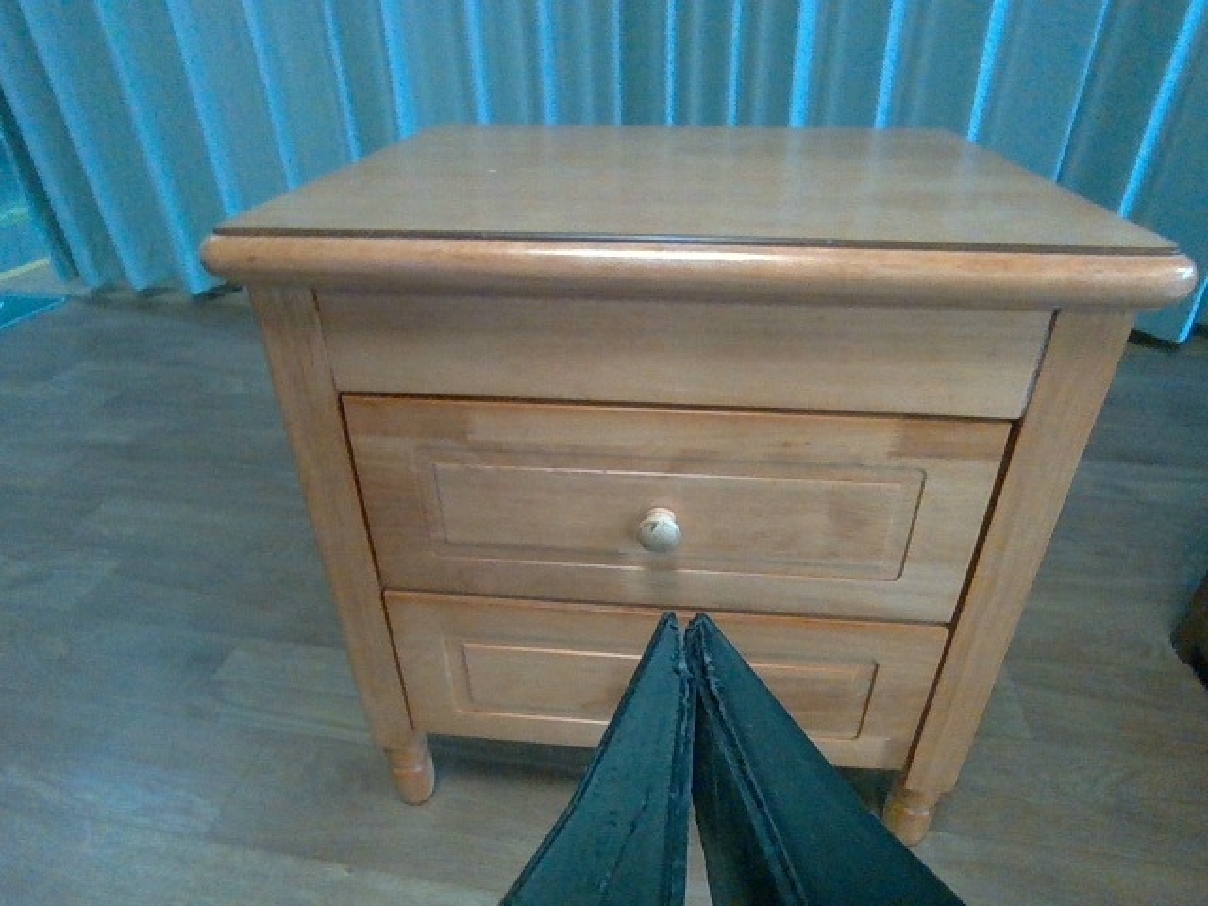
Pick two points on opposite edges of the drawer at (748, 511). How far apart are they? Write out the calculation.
True size ≈ 36.6 cm
Edge pixels: (362, 493), (981, 523)
Apparent size = √((981 − 362)² + (523 − 493)²) = 620 px
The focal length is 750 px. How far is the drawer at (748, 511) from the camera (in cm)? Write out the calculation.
Depth = focal length × true size ÷ apparent size = 750 × 36.6 ÷ 620 = 44.3 cm
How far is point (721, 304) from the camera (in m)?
0.369
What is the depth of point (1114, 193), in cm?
140.4
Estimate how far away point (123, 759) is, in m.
0.698
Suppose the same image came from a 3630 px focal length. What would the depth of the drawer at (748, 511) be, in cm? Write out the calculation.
Depth = focal length × true size ÷ apparent size = 3630 × 36.6 ÷ 620 = 214.3 cm
